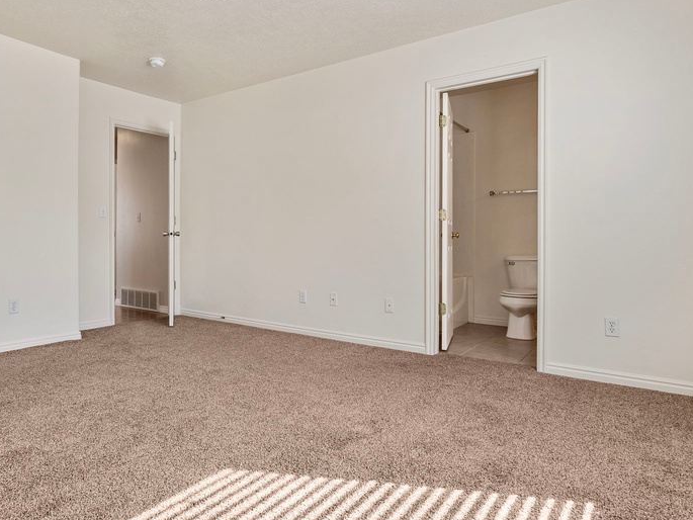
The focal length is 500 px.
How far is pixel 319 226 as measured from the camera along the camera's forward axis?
14.3 feet

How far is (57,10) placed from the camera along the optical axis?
2.99 metres

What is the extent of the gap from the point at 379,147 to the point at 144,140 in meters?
3.21

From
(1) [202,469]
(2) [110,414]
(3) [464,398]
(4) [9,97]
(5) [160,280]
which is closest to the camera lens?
(1) [202,469]

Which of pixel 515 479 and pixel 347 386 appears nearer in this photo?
pixel 515 479

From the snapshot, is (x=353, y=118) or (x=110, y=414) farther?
(x=353, y=118)

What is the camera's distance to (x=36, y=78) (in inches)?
141

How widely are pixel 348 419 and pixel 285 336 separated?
1993mm

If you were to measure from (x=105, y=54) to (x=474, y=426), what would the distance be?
371cm

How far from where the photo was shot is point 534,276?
4.95 metres

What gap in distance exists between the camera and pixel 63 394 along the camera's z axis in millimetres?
2604

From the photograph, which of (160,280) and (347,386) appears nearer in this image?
(347,386)

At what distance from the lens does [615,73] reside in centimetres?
316

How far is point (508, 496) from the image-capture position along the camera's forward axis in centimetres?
178

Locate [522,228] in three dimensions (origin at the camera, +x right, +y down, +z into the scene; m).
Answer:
(1.72, -0.33, 5.27)

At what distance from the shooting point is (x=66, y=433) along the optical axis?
209 centimetres

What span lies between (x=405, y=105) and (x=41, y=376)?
3.15m

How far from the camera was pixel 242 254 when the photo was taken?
15.9ft

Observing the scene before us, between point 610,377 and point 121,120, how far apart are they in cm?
454

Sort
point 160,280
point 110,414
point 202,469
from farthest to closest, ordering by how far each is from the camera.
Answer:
point 160,280 > point 110,414 > point 202,469

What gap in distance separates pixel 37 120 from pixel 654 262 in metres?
4.30

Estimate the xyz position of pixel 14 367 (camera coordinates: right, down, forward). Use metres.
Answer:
(-2.18, 0.71, 3.06)

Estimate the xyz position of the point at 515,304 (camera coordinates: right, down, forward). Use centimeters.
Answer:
(139, 36, 446)
